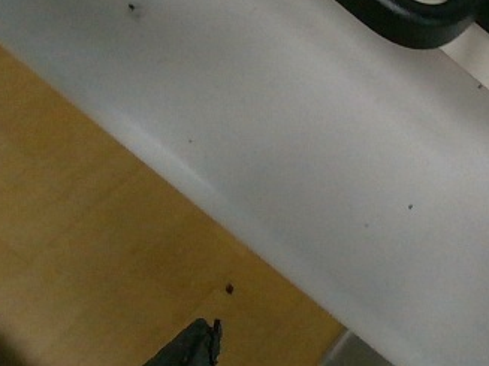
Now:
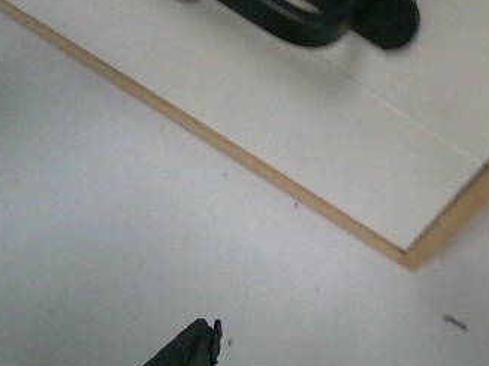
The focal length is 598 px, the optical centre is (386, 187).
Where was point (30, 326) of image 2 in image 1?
[238, 163]
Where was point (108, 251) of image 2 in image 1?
[306, 107]
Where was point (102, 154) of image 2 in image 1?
[303, 16]
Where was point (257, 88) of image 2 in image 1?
out of view
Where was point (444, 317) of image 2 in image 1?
out of view
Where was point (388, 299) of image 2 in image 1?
out of view
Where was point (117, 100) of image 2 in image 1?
out of view
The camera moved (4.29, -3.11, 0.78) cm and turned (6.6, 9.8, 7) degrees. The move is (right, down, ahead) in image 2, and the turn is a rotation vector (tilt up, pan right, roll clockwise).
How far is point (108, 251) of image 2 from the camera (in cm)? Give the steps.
In image 1: (306, 107)
Lens distortion: small
Corrected for the turn = (306, 107) rotated by (-6.6, -9.8, -7) degrees = (194, 192)
Shift in x = 194 - 108 = 86 px
Pixels from centre = 194 - 386 = -192 px
Depth = (focal length × move right - pixels from centre × move ahead) / shift = (598 × 4.29 - (-192) × 0.78) / 86 = (2565.42 - (-149.76)) / 86 = 2715.18 / 86 = 31.6 cm
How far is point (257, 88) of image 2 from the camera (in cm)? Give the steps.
In image 1: out of view, so can't triangulate
Depth by eye ≈ 29.3 cm
